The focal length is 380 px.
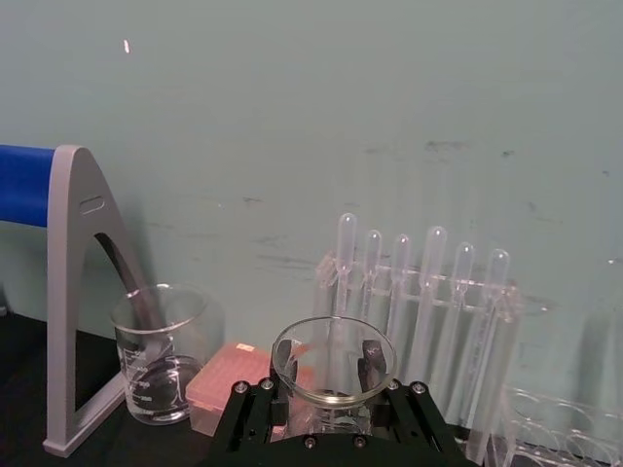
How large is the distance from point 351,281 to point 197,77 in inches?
9.65

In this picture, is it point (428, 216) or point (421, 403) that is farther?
point (428, 216)

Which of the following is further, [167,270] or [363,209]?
[167,270]

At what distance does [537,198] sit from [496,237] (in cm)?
4.4

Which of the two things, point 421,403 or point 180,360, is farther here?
point 180,360

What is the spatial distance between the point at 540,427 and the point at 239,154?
381 mm

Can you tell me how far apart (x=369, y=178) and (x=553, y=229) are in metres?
0.155

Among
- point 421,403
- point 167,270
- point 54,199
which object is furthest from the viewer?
point 167,270

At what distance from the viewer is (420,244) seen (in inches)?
13.65

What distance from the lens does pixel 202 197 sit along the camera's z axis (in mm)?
403

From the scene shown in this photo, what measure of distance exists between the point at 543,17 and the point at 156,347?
409mm

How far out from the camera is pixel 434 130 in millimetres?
311

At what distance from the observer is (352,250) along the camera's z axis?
36.0 centimetres

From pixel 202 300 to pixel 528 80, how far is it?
1.145ft

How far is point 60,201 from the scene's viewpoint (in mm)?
319

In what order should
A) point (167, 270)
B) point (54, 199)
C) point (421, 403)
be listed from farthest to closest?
point (167, 270)
point (54, 199)
point (421, 403)

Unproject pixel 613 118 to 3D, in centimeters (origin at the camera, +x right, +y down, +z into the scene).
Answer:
(21.8, -8.3, 27.2)

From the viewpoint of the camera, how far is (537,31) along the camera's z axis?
0.269m

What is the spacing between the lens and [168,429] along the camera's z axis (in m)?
0.382

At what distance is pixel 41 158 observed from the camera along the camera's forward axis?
1.092 feet

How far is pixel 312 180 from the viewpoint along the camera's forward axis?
14.12 inches

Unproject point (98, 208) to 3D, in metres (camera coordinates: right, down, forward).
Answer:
(-0.193, -0.023, 0.350)

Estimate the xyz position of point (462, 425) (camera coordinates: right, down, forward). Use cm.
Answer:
(16.0, 20.0, 39.6)
